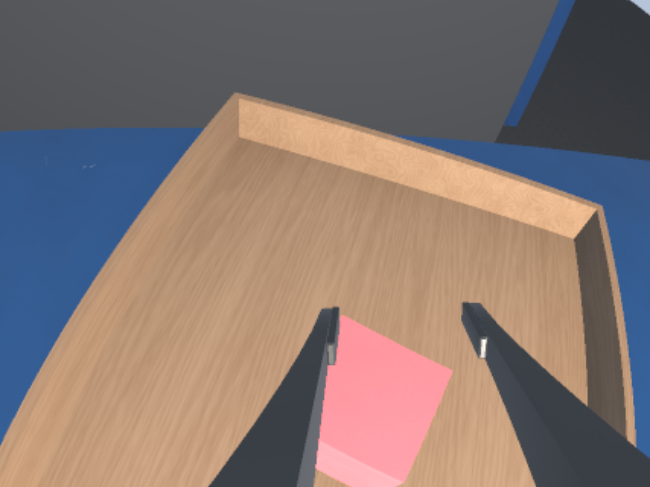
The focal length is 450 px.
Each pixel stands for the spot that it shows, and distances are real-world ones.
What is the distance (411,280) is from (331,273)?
0.131 ft

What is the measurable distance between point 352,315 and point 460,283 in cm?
6.0

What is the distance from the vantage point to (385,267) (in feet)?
0.72

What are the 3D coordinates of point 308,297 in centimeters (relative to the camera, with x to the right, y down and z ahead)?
(-0.8, 2.5, 20.4)

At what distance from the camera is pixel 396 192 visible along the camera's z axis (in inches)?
10.01

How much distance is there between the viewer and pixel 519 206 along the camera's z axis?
0.24 m

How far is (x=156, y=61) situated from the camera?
578mm

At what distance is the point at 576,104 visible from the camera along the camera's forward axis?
1841 mm

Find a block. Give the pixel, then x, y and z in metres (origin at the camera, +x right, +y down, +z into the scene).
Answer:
(376, 410), at (0.015, 0.052, 0.132)

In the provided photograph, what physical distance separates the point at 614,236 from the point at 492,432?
17.8 cm

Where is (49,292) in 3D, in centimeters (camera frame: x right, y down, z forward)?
(-13.2, 2.5, 18.7)

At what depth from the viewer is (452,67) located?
2.083 feet

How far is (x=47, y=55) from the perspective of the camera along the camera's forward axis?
0.54 m

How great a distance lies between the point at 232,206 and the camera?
232 mm

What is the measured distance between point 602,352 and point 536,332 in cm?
3.6

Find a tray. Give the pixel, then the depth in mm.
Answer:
(247, 312), 195 mm
